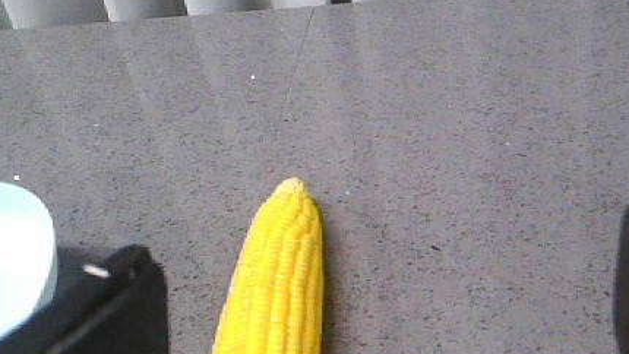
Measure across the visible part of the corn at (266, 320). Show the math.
Actual size ≈ 4.9 cm
Endpoints: (221, 316), (320, 326)
Size in pixels = √((320 - 221)² + (326 - 316)²) = 100 px
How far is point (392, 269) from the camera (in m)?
0.425
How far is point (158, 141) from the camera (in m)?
0.571
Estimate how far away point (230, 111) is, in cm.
59.5
